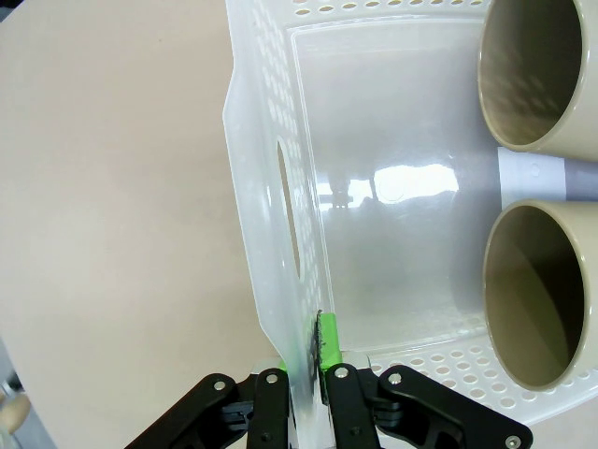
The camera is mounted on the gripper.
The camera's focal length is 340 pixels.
- lens-to-pale strip at x=533, y=173 distance (centimetres): 16.0
- point x=78, y=319 distance to camera (centimetres): 25.1
- distance from camera to point x=224, y=15 (centimetres): 18.0
- front-most of point x=388, y=214, point x=99, y=296: point x=388, y=214
